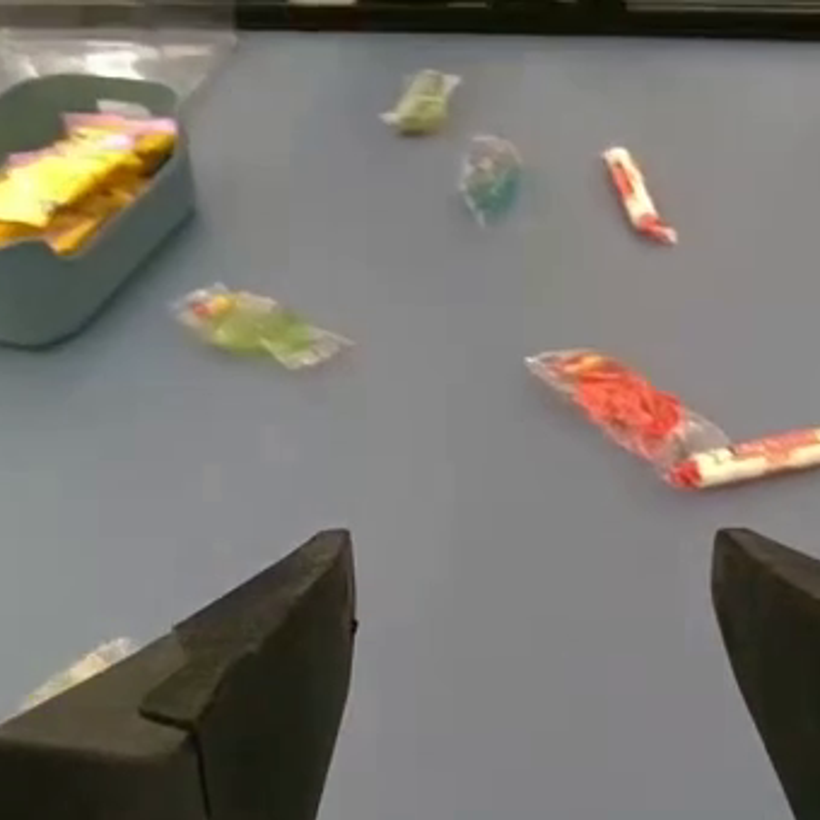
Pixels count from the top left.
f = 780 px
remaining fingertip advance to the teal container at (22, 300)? Approximately 23.2 cm
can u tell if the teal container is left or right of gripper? Left
